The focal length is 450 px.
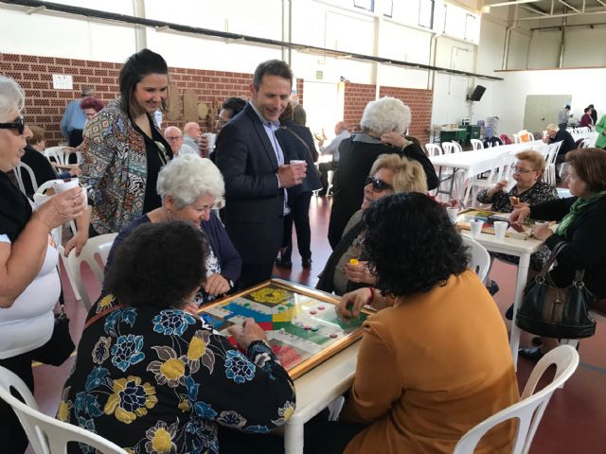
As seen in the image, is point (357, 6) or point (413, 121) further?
point (413, 121)

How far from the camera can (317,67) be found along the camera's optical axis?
8.90 metres

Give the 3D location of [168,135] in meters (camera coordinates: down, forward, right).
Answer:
(-0.74, 3.67, -1.09)

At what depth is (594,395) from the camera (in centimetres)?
248

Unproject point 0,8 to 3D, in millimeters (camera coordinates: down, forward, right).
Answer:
(-2338, 4852, -3227)

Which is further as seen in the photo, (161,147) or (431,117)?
(431,117)

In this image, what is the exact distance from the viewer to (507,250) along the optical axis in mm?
2617

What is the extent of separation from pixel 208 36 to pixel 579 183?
5.96 meters

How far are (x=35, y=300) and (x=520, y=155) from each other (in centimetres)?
315

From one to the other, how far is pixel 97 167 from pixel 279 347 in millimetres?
1310

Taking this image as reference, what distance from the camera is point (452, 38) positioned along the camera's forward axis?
12.5 meters

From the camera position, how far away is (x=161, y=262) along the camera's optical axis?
1.08 meters

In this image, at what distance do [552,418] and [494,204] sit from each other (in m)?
1.70

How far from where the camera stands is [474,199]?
7.21 meters

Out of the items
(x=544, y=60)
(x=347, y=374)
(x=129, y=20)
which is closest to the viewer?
(x=347, y=374)

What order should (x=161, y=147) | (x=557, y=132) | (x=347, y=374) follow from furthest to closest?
(x=557, y=132) → (x=161, y=147) → (x=347, y=374)

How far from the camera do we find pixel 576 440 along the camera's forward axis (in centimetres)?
214

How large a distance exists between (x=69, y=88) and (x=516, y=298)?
546 cm

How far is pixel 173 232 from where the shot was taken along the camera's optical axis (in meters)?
1.14

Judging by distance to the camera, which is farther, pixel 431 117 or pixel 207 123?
pixel 431 117

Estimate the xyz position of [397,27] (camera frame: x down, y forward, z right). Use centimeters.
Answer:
(-467, 1066, 221)

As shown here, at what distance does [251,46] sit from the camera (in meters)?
7.57

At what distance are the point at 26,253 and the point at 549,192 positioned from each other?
129 inches
